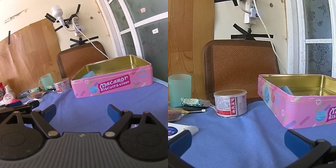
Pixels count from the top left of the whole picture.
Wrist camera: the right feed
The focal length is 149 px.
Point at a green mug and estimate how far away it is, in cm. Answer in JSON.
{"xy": [179, 89], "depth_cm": 45.0}
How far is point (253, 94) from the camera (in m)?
0.642
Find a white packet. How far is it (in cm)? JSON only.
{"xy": [168, 131], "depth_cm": 26.0}
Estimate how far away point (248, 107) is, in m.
0.423
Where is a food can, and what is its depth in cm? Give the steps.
Location: (230, 102)
Opposite edges: (215, 104), (246, 102)
Apparent size = sqrt((246 - 215)^2 + (104 - 102)^2) = 31 px
Actual size ≈ 7.9 cm
Distance = focal length * actual size / apparent size = 149 * 7.9 / 31 = 38.0 cm
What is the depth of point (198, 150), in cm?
22.7
